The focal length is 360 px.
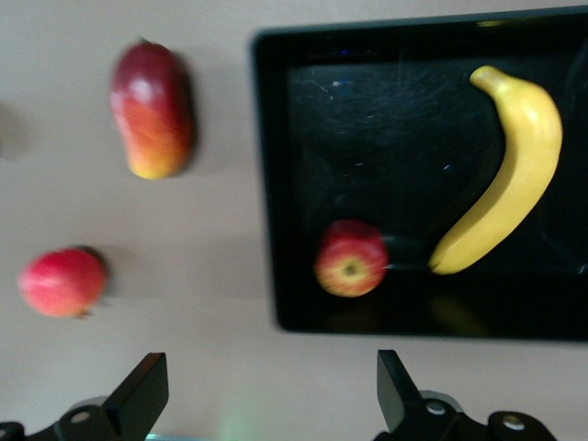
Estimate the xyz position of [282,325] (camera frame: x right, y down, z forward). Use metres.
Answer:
(-0.013, 0.091, 0.320)

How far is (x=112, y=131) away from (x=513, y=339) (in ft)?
1.38

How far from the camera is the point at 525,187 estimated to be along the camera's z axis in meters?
0.30

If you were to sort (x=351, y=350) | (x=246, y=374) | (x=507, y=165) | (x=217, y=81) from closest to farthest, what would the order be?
(x=507, y=165) → (x=217, y=81) → (x=351, y=350) → (x=246, y=374)

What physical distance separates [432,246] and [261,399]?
32.3cm

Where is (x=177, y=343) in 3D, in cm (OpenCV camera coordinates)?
(-16.1, 16.0, 47.9)

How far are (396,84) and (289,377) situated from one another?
0.38 meters

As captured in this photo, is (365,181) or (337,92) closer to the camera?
(337,92)

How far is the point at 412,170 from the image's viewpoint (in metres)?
0.34

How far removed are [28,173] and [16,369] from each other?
13.59 inches

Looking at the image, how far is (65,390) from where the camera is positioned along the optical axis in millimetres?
552

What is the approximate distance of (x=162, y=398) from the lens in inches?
5.72

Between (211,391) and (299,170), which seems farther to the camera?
(211,391)

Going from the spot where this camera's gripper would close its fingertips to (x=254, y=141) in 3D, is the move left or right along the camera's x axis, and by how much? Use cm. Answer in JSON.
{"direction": "left", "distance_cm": 3.2}

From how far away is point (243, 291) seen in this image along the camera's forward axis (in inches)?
16.90

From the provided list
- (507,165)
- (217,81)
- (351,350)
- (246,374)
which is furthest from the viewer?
(246,374)

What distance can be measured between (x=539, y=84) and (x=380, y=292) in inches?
9.11

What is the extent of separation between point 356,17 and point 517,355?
1.337 feet

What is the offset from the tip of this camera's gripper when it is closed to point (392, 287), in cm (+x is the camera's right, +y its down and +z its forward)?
(10.8, 0.1, 19.7)

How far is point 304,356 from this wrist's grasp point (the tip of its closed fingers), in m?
0.32

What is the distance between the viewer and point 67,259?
0.39 meters

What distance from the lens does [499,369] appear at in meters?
0.43

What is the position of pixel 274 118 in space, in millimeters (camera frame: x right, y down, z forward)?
(-18, -85, 283)

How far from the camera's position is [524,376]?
16.81 inches

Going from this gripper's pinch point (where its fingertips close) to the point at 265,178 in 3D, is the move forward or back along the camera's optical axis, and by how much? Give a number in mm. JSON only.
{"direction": "forward", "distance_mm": 101}

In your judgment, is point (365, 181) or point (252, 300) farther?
point (252, 300)

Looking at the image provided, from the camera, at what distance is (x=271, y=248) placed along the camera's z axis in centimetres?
28.9
